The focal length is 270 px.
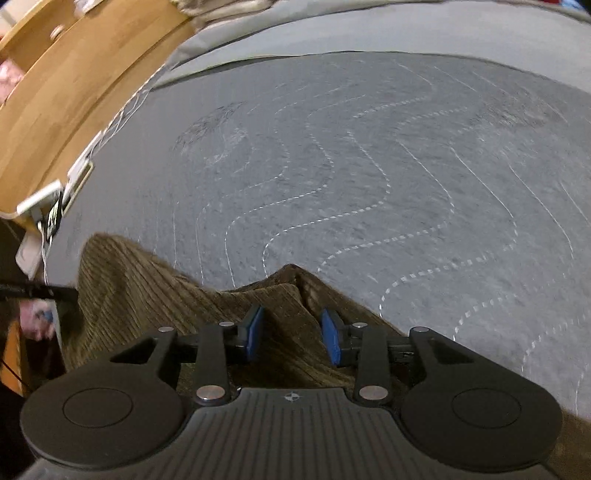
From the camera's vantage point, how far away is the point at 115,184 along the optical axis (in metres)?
0.49

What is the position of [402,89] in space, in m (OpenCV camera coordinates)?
(0.122, -0.191, 0.266)

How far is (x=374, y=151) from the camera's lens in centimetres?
24.4

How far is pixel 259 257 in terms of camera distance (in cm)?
24.6

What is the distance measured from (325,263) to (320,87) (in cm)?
26.0

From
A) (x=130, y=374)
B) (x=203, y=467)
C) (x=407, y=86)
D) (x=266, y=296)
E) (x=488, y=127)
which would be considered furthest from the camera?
(x=407, y=86)

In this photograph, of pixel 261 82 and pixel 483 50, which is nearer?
pixel 483 50

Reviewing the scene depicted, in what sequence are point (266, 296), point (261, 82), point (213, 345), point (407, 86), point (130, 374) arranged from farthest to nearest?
point (261, 82) → point (407, 86) → point (266, 296) → point (213, 345) → point (130, 374)

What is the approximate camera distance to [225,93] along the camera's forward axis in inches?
17.32

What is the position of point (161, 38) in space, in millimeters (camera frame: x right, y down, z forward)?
(-531, -825, 719)

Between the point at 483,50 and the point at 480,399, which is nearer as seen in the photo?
the point at 480,399

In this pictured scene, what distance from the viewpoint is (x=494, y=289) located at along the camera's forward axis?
0.15m

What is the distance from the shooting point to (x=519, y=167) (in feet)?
0.57

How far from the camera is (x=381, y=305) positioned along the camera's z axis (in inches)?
7.09

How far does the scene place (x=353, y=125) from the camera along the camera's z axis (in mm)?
270

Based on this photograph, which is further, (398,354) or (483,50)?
(483,50)

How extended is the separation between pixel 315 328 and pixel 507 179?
19.8 cm

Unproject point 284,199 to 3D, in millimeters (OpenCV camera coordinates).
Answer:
(-14, -51, 264)

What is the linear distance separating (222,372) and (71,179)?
3.099 feet

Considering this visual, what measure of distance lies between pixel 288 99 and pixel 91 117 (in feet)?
2.67

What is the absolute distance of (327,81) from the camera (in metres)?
0.33

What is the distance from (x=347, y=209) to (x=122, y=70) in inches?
40.03

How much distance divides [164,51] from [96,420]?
1.19 m
